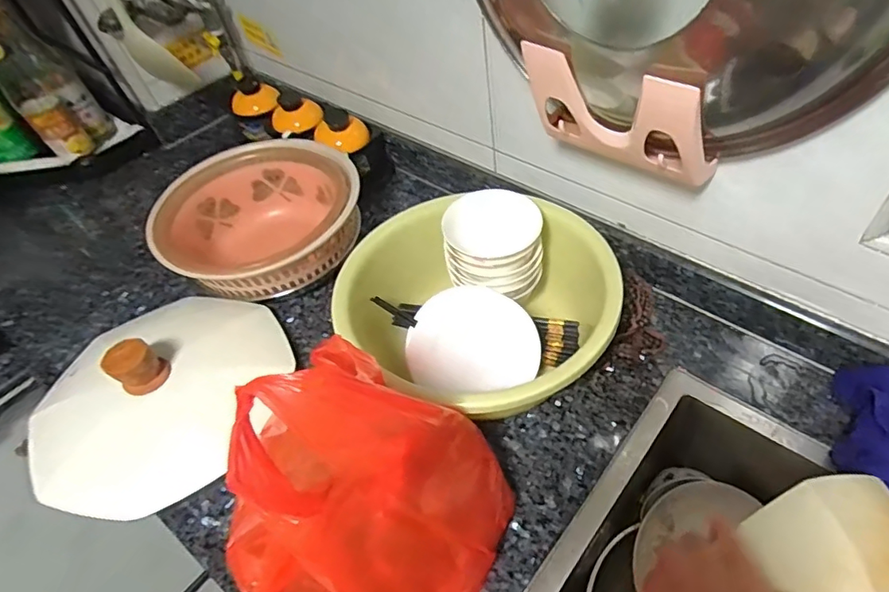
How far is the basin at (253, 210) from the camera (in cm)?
76.4
